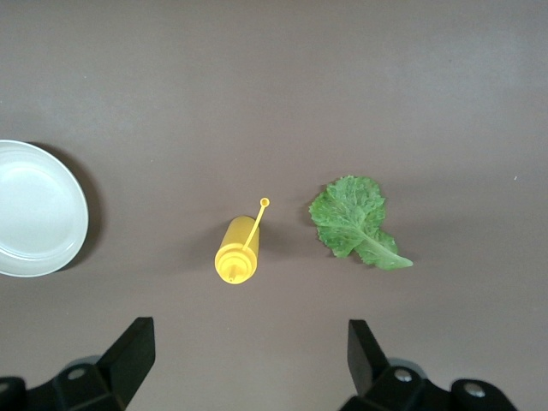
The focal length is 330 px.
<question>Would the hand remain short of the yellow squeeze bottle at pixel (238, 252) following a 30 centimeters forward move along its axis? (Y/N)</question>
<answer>N.</answer>
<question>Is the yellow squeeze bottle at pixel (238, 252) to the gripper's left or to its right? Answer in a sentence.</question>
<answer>Relative to the gripper, the yellow squeeze bottle at pixel (238, 252) is on the left.</answer>
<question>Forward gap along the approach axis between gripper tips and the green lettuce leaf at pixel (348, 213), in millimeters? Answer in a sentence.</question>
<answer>The fingertips would draw even with the green lettuce leaf at pixel (348, 213) after a forward move of 327 millimeters.</answer>
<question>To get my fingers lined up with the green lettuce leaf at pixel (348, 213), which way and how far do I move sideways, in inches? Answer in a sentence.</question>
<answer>Seen from the wrist camera, the green lettuce leaf at pixel (348, 213) is offset from the fingertips by 4.8 inches to the right.</answer>
